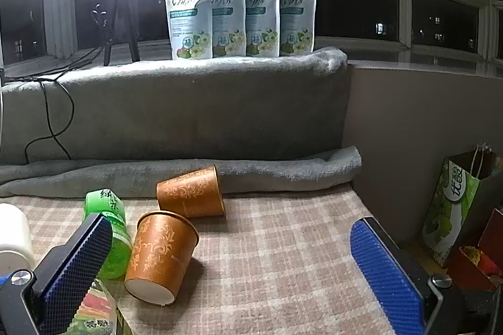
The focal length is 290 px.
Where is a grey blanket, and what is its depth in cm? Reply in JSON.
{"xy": [45, 178], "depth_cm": 43.5}
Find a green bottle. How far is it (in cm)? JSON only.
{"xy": [103, 202], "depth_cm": 33.8}
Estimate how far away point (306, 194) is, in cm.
43.9
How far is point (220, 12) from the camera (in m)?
0.52
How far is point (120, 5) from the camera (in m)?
0.48
